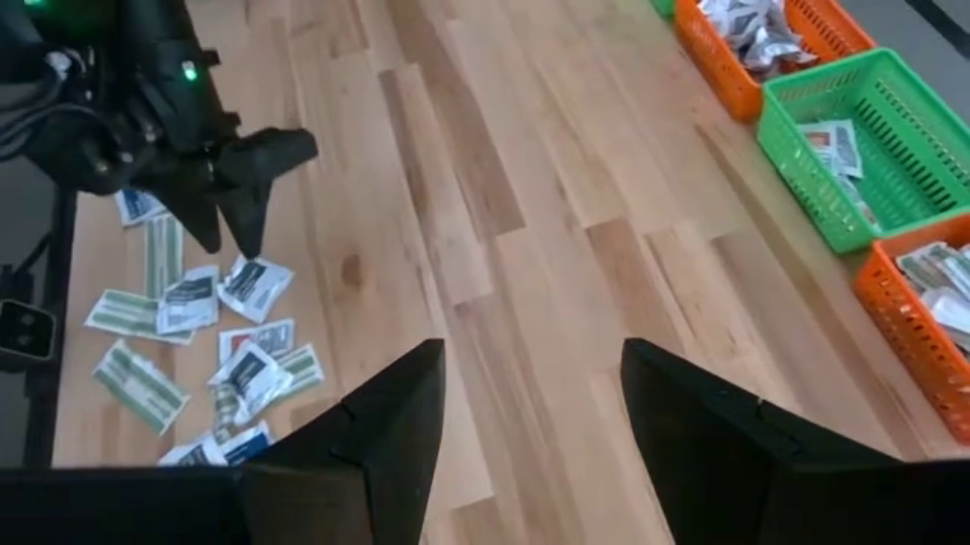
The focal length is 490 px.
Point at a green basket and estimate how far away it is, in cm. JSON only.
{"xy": [864, 90], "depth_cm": 41.4}
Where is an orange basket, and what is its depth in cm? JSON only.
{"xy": [702, 43], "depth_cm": 45.2}
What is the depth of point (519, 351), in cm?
37.3
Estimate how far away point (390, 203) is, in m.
0.44
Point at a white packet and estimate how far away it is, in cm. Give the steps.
Pixel: (250, 288)
Endpoints: (235, 311), (268, 262)
Size in pixels = √((268 − 235)² + (311 − 262)²) = 59 px
Actual size ≈ 4.8 cm
Depth = focal length × actual size / size in pixels = 490 × 4.8 / 59 = 39.9 cm
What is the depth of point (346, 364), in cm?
38.0
